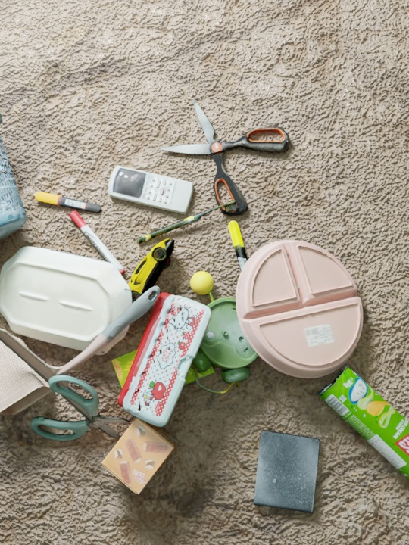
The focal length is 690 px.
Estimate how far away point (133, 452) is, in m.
1.089
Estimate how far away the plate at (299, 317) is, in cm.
111.0
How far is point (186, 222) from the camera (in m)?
1.203
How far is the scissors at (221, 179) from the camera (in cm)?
122.3
